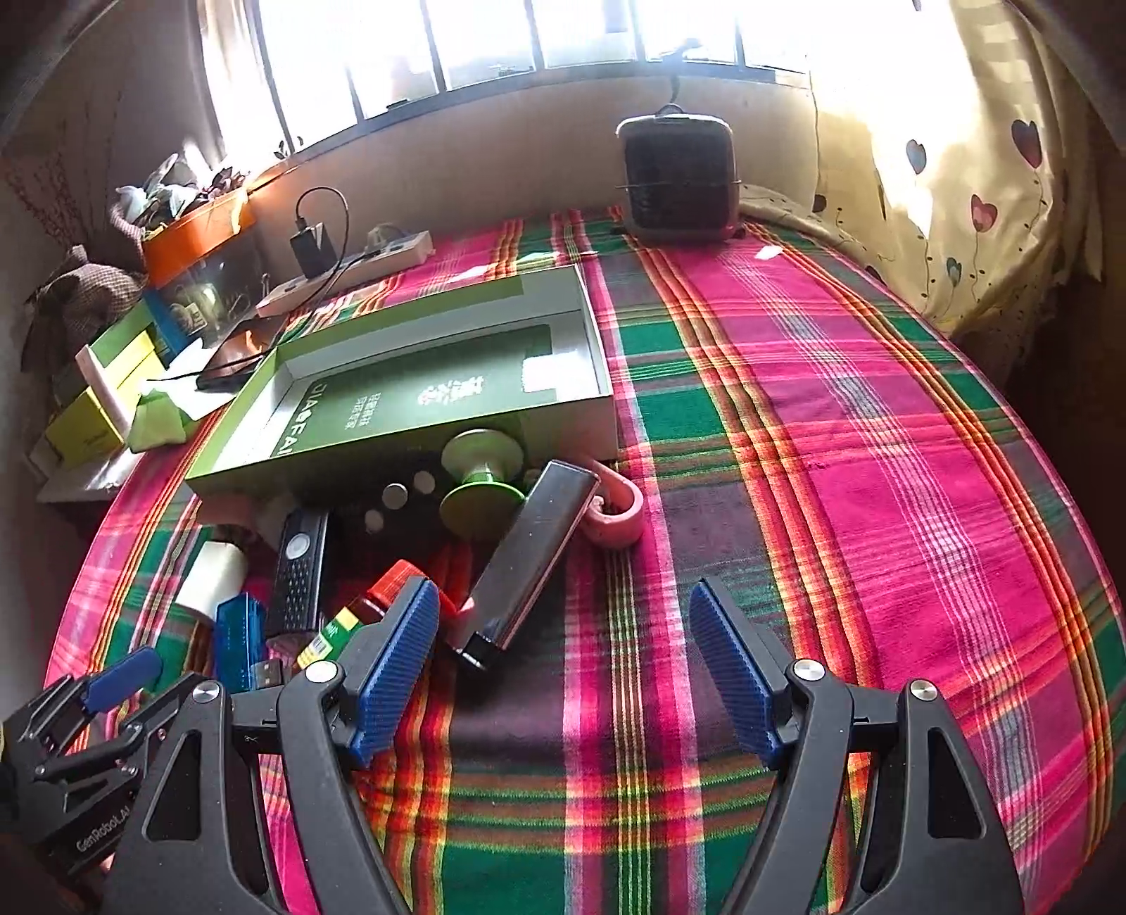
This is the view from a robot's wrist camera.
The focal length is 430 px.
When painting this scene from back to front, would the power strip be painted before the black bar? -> Yes
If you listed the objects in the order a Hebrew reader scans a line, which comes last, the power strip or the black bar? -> The power strip
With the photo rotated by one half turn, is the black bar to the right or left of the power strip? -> Left
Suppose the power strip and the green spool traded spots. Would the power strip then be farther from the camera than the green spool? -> No
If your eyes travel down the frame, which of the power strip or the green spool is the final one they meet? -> The green spool
